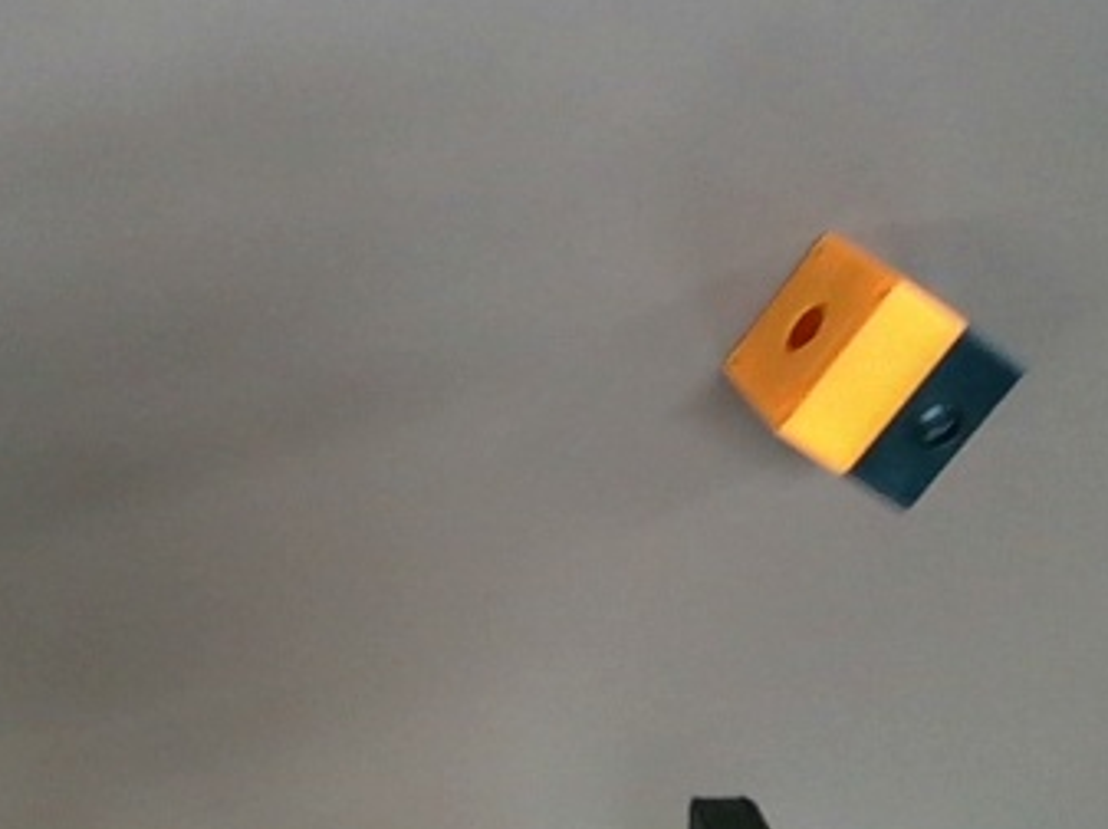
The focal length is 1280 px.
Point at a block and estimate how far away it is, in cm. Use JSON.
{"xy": [863, 370], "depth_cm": 46.5}
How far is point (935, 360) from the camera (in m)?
0.463
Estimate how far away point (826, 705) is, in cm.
60.2
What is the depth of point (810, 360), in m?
0.482
